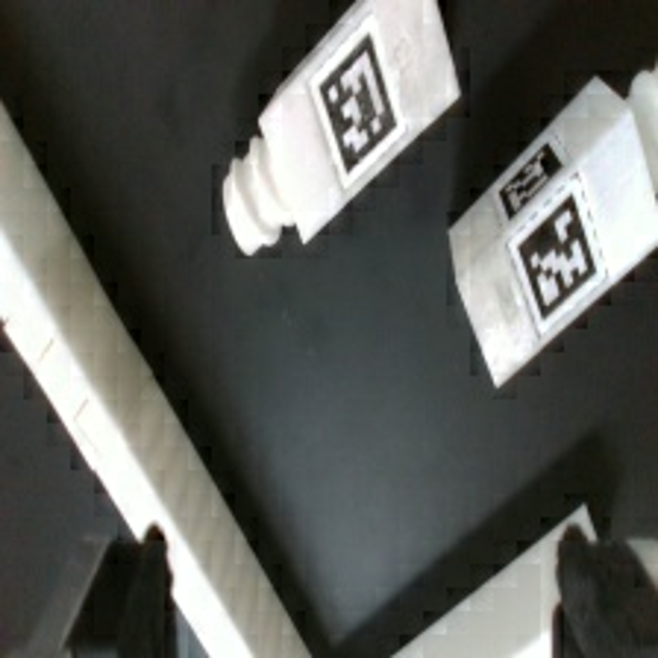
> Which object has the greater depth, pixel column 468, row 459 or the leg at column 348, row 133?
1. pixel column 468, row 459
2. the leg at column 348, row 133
1
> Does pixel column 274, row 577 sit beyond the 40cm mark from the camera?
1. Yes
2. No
2
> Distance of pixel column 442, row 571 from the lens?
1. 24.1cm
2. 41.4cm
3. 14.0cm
1
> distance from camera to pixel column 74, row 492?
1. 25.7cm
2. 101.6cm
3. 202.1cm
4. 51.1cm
1
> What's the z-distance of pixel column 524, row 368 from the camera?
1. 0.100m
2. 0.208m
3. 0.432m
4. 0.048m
2
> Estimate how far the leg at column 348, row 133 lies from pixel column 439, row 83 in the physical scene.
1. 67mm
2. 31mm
2
